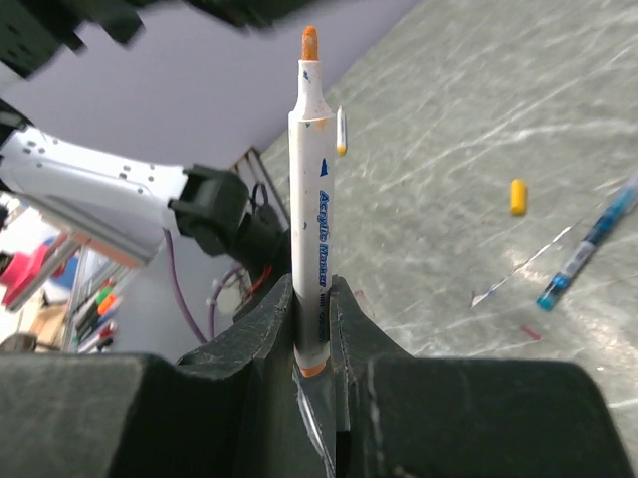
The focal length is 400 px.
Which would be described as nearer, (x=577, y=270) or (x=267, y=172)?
(x=577, y=270)

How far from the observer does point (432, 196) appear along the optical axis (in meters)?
0.424

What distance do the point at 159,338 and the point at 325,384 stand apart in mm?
343

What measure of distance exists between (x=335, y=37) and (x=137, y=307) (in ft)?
1.958

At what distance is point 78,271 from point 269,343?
1.134 m

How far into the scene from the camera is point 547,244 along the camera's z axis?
1.047ft

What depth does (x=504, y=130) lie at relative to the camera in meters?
0.408

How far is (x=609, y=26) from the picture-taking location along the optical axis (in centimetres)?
39.3

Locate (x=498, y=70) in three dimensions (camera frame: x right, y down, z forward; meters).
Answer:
(0.214, -0.200, 0.459)

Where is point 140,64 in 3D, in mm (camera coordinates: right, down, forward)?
(-281, -274, 619)

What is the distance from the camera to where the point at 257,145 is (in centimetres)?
75.9

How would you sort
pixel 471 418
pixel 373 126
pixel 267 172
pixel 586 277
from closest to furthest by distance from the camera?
pixel 471 418
pixel 586 277
pixel 373 126
pixel 267 172

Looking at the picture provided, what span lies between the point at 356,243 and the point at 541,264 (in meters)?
0.200

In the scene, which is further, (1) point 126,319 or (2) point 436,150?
(1) point 126,319

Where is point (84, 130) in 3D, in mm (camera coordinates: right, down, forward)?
(-384, -179, 649)

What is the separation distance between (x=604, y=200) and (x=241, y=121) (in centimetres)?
58.6

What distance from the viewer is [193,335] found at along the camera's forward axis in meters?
0.560

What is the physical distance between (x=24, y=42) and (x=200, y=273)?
16.56 inches

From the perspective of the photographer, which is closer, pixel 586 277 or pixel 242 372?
pixel 242 372

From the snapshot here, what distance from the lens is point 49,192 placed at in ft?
1.461

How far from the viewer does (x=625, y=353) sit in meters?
0.251

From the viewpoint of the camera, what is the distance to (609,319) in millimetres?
265

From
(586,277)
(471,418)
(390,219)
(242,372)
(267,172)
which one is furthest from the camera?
(267,172)
